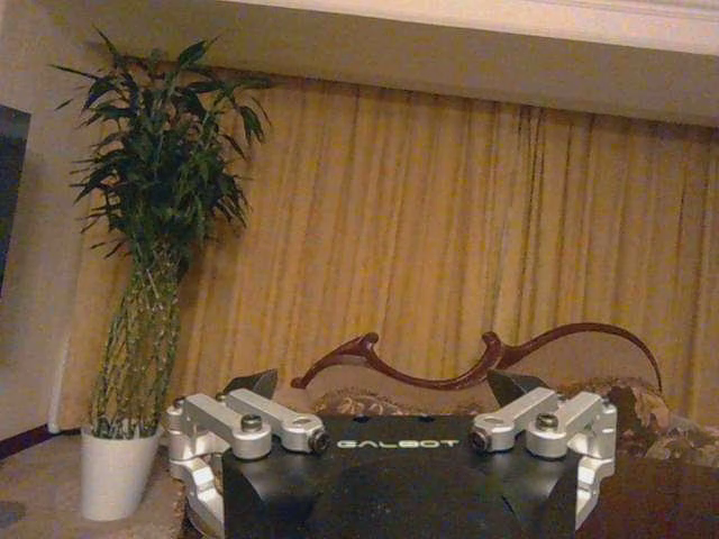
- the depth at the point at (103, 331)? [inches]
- 101.8 inches
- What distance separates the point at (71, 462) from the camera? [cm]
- 227.4 centimetres
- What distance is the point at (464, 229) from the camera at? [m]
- 2.625 metres
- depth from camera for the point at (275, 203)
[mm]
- 2658 millimetres
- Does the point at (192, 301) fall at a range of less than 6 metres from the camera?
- yes
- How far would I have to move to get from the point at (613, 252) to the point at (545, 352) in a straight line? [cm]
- 99.9 centimetres
